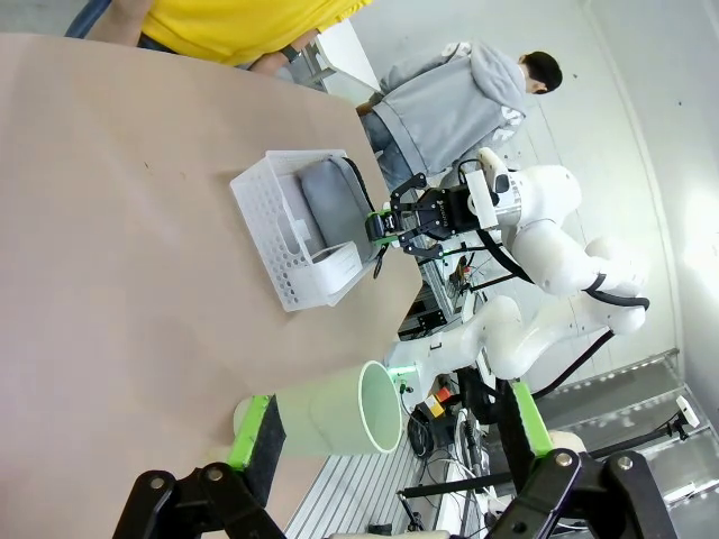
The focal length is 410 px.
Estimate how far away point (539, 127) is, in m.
3.090
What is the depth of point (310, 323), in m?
0.600
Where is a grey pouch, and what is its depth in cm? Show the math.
Position in the image: (333, 185)
Edge pixels: (322, 161), (363, 263)
Size in the image = √((363 − 322)² + (263 − 161)²) = 110 px
Real size ≈ 19.0 cm
Depth = focal length × real size ÷ size in the image = 410 × 19.0 ÷ 110 = 70.8 cm
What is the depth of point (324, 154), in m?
0.635
